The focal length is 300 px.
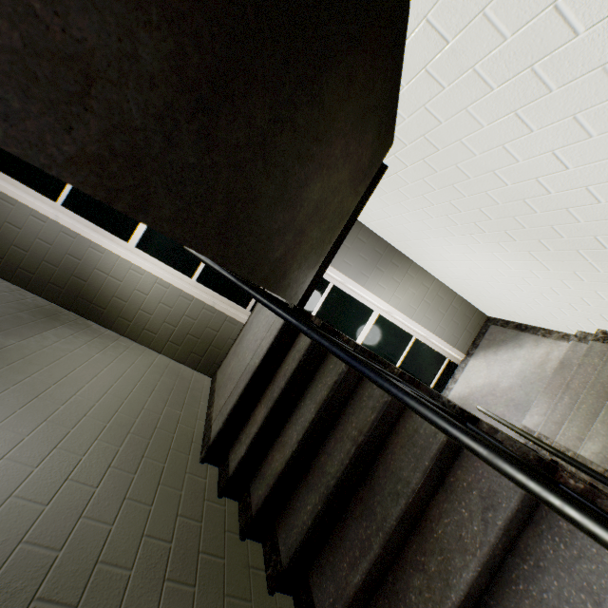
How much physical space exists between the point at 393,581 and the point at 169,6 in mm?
2303

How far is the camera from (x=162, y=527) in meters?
1.77

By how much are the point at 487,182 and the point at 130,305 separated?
13.2ft

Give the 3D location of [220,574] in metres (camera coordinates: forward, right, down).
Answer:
(1.71, -0.47, 1.52)

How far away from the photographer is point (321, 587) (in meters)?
1.68

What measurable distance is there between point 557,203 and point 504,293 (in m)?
2.13

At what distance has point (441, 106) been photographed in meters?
1.85

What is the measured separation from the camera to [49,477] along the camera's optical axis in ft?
5.50

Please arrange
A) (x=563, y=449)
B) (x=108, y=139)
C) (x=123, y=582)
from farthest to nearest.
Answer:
(x=563, y=449)
(x=123, y=582)
(x=108, y=139)

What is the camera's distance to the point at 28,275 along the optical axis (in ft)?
11.7

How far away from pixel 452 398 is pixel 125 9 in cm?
560

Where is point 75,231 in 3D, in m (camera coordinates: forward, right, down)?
(3.59, -2.70, -0.86)

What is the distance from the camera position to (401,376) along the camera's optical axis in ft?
5.79

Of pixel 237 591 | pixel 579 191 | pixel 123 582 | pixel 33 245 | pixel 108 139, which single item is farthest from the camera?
pixel 33 245

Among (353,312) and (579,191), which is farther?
(353,312)

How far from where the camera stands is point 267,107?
95 centimetres

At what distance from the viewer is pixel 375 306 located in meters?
4.86

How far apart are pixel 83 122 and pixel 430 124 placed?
6.95 ft

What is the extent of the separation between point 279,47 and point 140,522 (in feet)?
7.59

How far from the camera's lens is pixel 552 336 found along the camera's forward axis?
13.5ft

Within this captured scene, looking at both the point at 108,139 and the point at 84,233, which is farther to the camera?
the point at 84,233

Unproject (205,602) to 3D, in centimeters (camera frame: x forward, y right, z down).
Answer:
(153, -49, 150)

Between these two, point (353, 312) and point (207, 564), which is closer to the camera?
point (207, 564)
